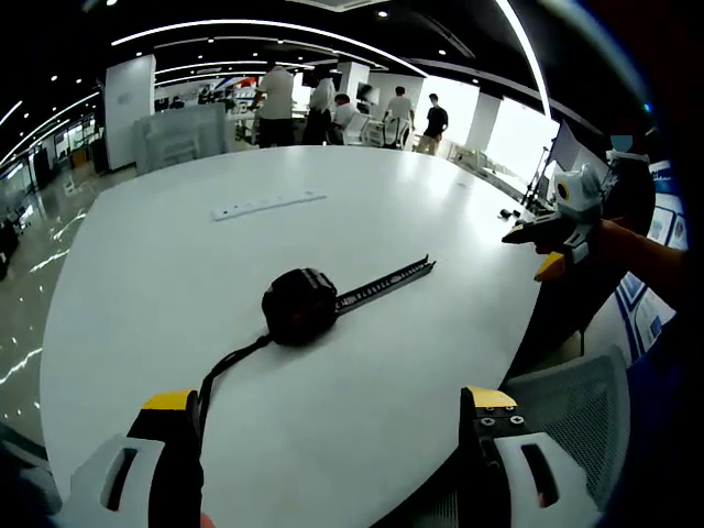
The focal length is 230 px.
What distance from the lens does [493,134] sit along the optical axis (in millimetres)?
3314

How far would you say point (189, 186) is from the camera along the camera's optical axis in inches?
21.85

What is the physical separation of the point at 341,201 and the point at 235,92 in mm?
5664

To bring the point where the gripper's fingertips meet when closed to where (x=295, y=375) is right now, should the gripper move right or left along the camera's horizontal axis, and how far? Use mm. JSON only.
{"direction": "left", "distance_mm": 52}

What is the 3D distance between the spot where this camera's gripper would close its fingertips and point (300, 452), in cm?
13.6

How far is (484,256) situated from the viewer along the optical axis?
0.509 m

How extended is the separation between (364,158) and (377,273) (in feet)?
2.608

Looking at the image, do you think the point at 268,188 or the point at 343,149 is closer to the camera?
the point at 268,188

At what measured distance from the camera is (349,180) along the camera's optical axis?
2.296ft

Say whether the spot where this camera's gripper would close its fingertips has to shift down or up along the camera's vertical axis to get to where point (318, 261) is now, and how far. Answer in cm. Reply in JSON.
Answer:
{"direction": "up", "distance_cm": 8.7}

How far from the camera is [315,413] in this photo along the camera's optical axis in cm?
21.5

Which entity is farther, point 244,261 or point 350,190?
point 350,190

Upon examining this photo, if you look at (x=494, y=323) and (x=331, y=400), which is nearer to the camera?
(x=331, y=400)

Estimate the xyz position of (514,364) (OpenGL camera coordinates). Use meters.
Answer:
(0.299, -0.147, -0.296)

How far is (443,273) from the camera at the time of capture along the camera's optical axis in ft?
1.389

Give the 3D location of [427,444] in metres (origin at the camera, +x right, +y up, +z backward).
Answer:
(0.098, -0.184, -0.197)

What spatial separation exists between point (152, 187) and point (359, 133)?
3.528m

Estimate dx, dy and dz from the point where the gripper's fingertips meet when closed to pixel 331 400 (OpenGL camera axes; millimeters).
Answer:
(-11, -73, -112)

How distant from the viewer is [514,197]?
2.108m

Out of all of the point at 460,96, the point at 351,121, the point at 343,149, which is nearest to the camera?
the point at 343,149

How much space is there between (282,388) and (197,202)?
496 millimetres

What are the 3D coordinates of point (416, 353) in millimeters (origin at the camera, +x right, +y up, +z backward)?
(102, -99, -285)

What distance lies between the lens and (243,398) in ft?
0.692

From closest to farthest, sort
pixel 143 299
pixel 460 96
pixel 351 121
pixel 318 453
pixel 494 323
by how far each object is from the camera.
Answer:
pixel 318 453 → pixel 143 299 → pixel 494 323 → pixel 351 121 → pixel 460 96

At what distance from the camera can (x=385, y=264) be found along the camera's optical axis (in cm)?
41.1

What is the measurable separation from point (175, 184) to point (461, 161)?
4.810 metres

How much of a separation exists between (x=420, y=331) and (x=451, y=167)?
4.787ft
